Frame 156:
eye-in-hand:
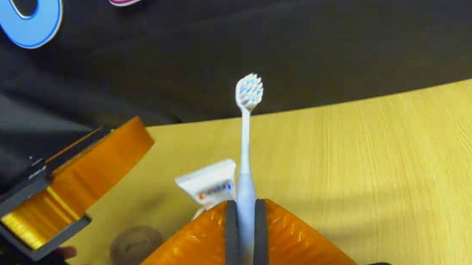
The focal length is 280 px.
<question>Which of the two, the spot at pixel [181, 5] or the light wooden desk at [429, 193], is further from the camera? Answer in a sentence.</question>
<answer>In terms of distance to the camera, between the spot at pixel [181, 5] and the light wooden desk at [429, 193] the larger belongs to the spot at pixel [181, 5].</answer>
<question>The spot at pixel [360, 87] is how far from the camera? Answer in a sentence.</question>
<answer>Relative to the camera, the spot at pixel [360, 87] sits at a depth of 456 mm.</answer>
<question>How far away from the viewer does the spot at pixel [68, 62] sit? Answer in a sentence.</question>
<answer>The camera is separated from the spot at pixel [68, 62] by 526 mm.</answer>
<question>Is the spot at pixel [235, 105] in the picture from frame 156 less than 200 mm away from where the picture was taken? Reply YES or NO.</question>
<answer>NO</answer>
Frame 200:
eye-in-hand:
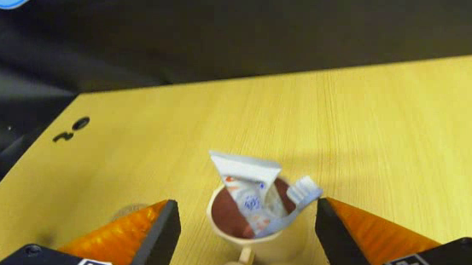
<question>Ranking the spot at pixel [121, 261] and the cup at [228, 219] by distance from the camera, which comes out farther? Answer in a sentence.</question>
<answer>As for the spot at pixel [121, 261] and the cup at [228, 219], the farther away is the cup at [228, 219].</answer>
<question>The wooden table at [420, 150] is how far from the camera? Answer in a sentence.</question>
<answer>The depth of the wooden table at [420, 150] is 290 mm.</answer>
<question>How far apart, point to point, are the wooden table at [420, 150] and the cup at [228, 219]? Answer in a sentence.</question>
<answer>The segment joining the wooden table at [420, 150] and the cup at [228, 219] has a length of 249 mm.</answer>
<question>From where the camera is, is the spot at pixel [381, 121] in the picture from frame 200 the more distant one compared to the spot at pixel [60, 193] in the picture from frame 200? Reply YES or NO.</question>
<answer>NO</answer>
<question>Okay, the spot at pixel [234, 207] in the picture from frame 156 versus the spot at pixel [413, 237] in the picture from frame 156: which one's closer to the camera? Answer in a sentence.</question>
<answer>Comparing the spot at pixel [234, 207] in the picture from frame 156 and the spot at pixel [413, 237] in the picture from frame 156, the smaller distance from the camera belongs to the spot at pixel [234, 207] in the picture from frame 156.</answer>
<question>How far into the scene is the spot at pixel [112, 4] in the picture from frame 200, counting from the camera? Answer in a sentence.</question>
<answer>Along the camera's viewing axis, the spot at pixel [112, 4] in the picture from frame 200 is 387 mm out.</answer>
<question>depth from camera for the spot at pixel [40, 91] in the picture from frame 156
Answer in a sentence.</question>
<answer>The spot at pixel [40, 91] in the picture from frame 156 sits 621 mm from the camera.</answer>
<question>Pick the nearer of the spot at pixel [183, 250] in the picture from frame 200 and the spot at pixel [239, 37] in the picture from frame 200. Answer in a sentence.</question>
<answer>From the camera's viewpoint, the closer of the spot at pixel [183, 250] in the picture from frame 200 and the spot at pixel [239, 37] in the picture from frame 200 is the spot at pixel [183, 250] in the picture from frame 200.</answer>
